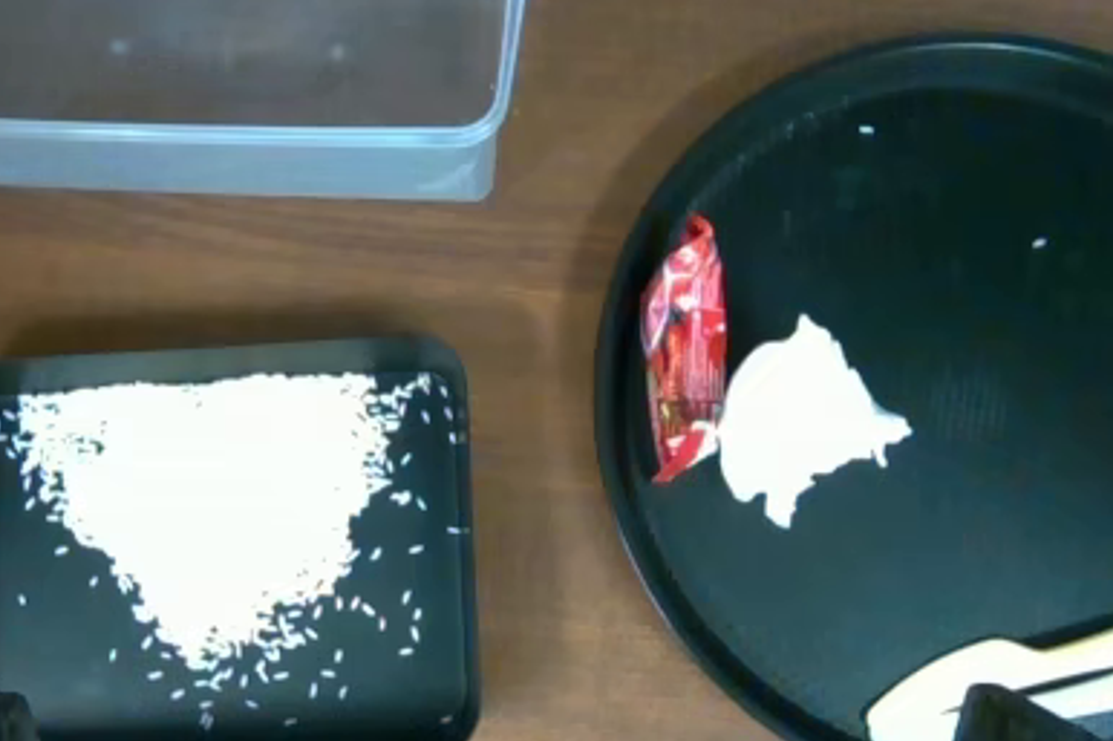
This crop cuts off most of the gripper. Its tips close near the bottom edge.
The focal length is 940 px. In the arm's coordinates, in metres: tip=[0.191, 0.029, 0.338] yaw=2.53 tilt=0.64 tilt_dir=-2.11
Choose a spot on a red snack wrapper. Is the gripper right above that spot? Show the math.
Red snack wrapper: pixel (684, 295)
Spot straight below the gripper: (536, 618)
Gap right in the image ≈ 0.065 m
Gap up in the image ≈ 0.144 m
Image right, in the arm's axes = (cos(yaw), sin(yaw)) = (cos(2.53), sin(2.53)) = (-0.819, 0.574)
Image up, in the arm's axes = (-sin(yaw), cos(yaw)) = (-0.574, -0.819)
Move = gap right × image right + gap up × image up = 0.065 × (-0.819, 0.574) + 0.144 × (-0.574, -0.819) = (-0.136, -0.081) m
New position = tip + move = (0.191, 0.029) + (-0.136, -0.081) = (0.055, -0.052) m
Distance to move = √((-0.136)² + (-0.081)²) = 0.158 m
Lined up (within 0.02 m)? 0.158 ≥ 0.02, so no
